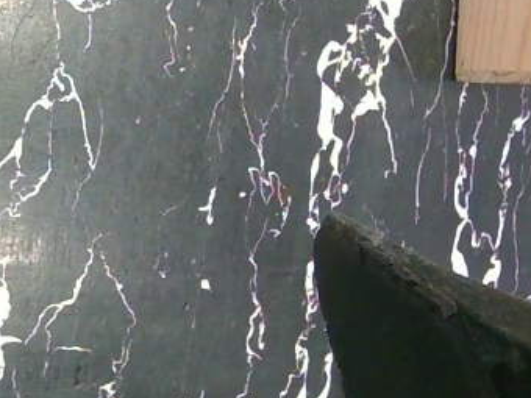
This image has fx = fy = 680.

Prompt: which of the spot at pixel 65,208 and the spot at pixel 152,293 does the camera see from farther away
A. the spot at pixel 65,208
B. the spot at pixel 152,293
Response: B

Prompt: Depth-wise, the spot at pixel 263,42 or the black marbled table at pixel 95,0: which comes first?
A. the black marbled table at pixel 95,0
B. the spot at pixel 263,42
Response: A

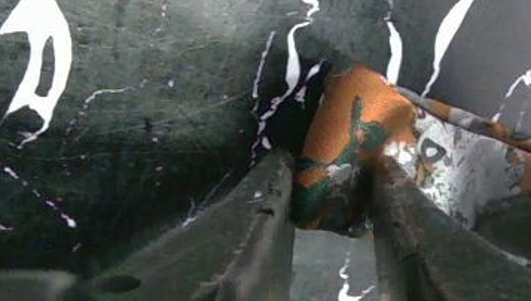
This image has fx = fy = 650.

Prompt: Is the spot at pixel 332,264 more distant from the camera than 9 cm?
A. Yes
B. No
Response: A

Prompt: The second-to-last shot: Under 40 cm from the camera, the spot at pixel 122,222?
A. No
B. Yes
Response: B

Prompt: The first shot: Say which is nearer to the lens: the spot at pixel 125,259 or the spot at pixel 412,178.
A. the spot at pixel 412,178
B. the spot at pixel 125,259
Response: B

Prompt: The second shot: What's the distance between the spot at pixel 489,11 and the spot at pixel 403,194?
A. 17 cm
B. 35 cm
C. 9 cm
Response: C

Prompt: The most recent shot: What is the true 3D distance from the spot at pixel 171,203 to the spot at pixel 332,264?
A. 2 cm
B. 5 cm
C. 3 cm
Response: B

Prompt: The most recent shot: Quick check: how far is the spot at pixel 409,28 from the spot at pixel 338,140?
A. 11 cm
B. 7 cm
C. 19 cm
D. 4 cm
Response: D

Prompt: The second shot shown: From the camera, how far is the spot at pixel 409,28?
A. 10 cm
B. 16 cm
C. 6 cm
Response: B

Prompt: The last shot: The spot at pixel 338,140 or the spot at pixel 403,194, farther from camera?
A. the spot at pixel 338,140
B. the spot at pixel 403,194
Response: A

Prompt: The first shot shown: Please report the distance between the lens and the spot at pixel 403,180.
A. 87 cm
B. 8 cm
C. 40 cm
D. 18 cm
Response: C

